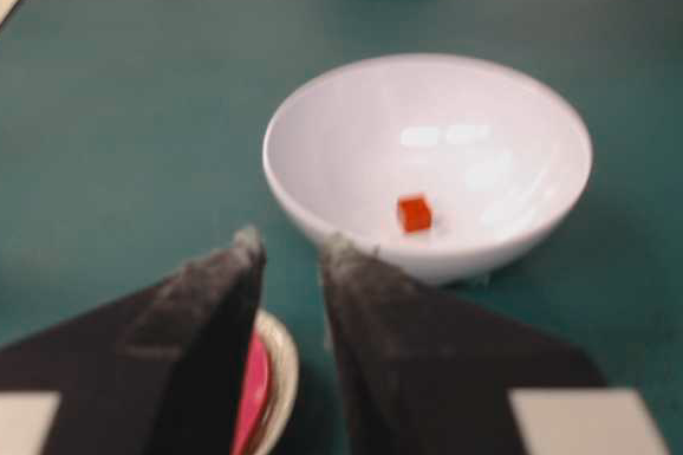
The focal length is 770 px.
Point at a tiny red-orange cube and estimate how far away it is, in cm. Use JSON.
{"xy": [414, 210], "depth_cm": 40.0}
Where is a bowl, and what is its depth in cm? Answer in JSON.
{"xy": [463, 132], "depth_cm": 43.4}
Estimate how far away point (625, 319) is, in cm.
36.4
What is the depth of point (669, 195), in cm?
42.8
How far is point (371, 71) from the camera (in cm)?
42.6
